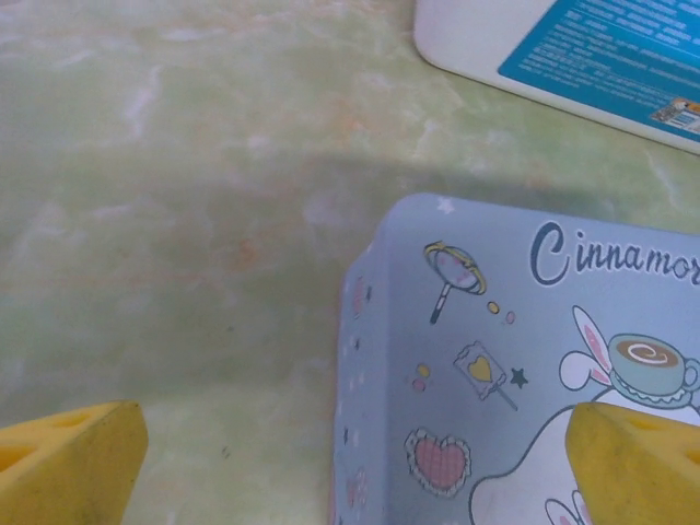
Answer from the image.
The actual distance between the spot at column 248, row 345 and the spot at column 268, row 284 is close to 28 millimetres.
The distance from the camera to the spot at column 268, row 284 comes out to 192 millimetres.
Going straight from the spot at column 10, row 291 to the spot at column 233, row 229 covers 89 millimetres.
The distance from the camera to the spot at column 233, row 229 comes out to 196 millimetres.
Relative to the camera, the spot at column 65, row 345 sits at a depth of 165 millimetres.
From the camera's viewpoint, the farther of the spot at column 464, row 114 and the spot at column 10, row 291 is the spot at column 464, row 114.
